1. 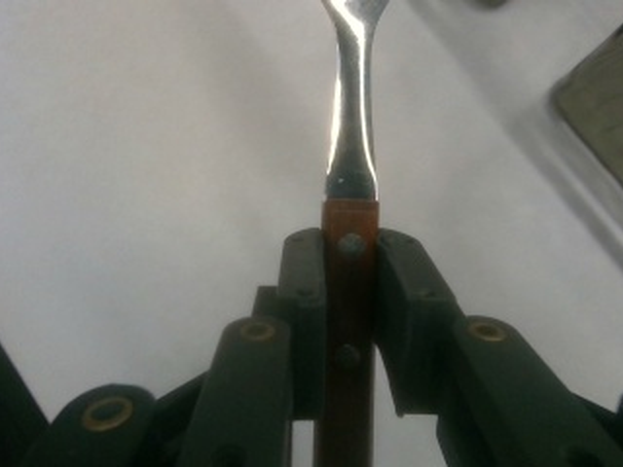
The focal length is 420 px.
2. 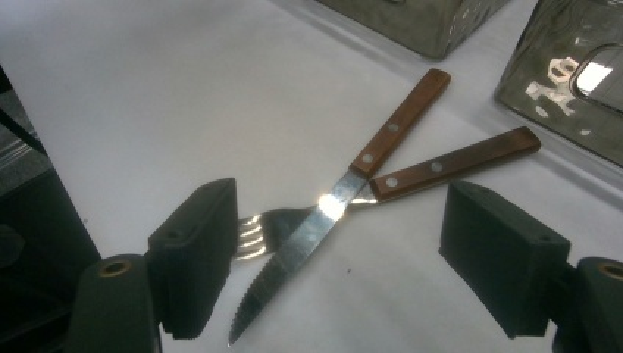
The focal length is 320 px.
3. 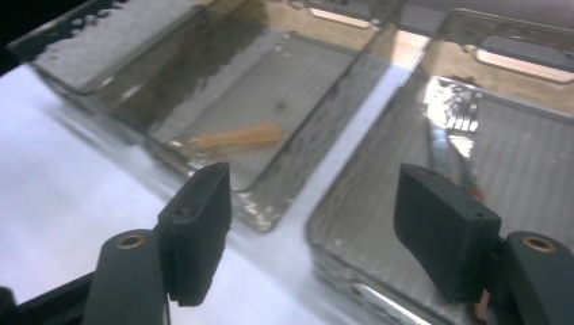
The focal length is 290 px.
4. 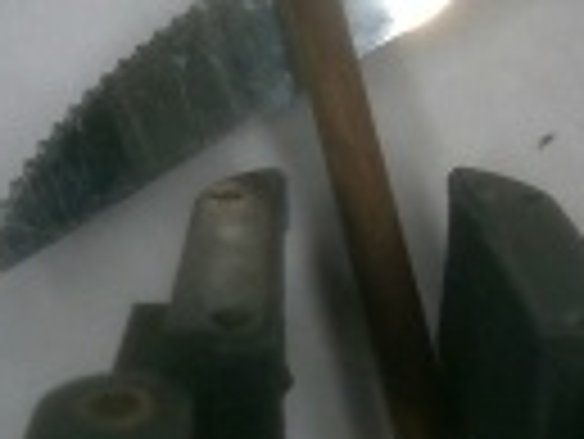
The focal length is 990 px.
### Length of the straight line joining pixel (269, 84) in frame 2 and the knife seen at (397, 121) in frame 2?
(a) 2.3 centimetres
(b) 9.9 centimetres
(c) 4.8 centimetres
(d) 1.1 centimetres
b

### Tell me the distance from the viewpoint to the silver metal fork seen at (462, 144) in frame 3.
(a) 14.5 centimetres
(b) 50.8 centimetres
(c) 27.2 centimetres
c

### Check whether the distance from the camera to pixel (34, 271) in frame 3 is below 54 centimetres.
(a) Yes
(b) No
a

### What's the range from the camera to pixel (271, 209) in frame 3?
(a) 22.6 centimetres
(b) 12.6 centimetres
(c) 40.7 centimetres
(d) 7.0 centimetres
a

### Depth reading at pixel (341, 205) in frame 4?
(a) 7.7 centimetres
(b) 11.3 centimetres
b

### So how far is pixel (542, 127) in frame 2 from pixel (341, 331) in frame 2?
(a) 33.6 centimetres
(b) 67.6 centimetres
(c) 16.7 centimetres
c

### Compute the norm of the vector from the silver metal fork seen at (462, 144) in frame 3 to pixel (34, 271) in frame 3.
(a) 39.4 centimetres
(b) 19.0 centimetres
a

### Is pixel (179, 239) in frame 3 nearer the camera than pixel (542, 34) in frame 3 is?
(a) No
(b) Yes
b

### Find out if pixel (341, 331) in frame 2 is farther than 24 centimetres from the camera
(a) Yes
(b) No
b

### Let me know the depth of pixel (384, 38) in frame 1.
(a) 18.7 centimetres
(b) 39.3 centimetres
a

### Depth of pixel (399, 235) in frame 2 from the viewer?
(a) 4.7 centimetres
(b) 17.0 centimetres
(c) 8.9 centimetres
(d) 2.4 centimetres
b

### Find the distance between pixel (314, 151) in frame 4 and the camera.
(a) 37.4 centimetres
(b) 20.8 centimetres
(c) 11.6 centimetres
c

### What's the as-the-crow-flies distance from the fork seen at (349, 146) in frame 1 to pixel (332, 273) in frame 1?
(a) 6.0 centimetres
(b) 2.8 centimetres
b

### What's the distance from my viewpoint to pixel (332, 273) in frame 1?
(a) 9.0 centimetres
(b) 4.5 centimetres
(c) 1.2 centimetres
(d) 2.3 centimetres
a

